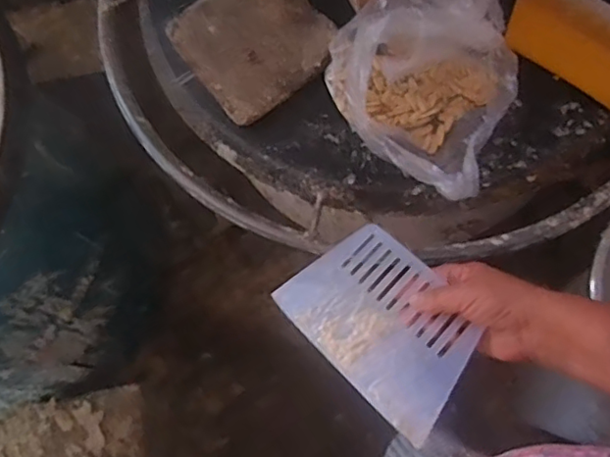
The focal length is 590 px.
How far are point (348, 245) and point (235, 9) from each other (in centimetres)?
32.3

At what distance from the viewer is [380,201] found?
61.4cm

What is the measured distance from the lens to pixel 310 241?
0.628 m

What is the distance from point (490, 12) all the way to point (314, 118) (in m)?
0.227

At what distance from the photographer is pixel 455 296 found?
0.481m

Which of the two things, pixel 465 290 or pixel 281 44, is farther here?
pixel 281 44

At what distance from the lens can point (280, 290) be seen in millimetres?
566

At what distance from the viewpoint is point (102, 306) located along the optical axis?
1127mm

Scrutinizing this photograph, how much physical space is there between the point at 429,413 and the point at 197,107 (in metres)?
0.407

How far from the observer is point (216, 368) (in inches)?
54.59

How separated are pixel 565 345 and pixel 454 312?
0.295 ft

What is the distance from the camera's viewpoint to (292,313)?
55.3cm

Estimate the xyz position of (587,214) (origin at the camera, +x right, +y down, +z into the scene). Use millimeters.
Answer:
(306, -15, 607)

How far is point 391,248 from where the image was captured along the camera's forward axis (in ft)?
1.790

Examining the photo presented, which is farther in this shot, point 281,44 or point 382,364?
point 281,44

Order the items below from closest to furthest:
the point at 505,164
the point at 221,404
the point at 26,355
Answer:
the point at 505,164
the point at 26,355
the point at 221,404

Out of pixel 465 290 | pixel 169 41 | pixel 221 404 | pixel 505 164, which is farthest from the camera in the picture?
pixel 221 404

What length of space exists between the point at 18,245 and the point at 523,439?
968 mm

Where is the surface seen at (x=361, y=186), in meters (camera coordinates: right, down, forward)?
(0.060, -0.044, 0.614)

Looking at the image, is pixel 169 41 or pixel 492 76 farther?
pixel 169 41

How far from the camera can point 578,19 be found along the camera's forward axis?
632 millimetres

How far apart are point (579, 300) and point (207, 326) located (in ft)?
3.525

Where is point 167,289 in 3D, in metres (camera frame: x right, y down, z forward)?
(-0.306, 0.133, 1.401)
